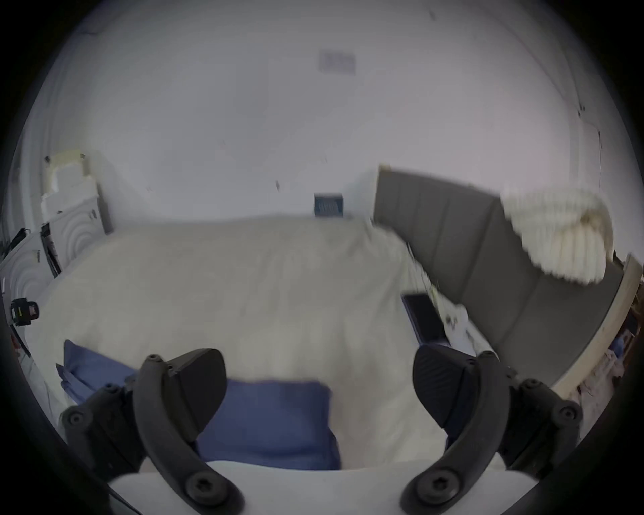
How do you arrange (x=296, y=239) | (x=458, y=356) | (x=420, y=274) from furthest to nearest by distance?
(x=296, y=239) > (x=420, y=274) > (x=458, y=356)

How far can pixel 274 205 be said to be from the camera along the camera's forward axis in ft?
3.65

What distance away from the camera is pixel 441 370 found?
6.3 centimetres

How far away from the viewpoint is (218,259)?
62.1 centimetres

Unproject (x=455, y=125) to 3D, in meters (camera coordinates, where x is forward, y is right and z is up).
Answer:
(0.909, 0.944, 0.938)

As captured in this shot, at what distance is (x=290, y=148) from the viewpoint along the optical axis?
0.96 metres

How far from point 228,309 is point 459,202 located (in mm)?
653

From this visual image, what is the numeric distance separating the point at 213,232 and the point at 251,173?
0.42 m

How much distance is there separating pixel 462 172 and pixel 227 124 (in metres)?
1.62

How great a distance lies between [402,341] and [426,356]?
333 mm

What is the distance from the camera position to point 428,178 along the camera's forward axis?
55.9 centimetres

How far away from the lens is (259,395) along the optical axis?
22.8 centimetres

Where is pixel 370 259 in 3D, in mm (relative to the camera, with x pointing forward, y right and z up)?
(640, 166, -5)

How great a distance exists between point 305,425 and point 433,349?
0.782 ft

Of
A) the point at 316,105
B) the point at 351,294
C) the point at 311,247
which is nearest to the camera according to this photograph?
the point at 351,294

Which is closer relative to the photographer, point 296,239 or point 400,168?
point 296,239

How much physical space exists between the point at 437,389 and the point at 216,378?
10.5cm

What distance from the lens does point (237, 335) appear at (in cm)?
36.2

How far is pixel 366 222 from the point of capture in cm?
92.7

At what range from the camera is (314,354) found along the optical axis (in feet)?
1.11

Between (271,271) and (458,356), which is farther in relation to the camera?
(271,271)

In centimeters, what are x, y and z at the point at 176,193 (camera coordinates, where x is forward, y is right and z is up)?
(98.2, -97.5, 43.1)

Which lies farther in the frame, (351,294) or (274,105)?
(274,105)
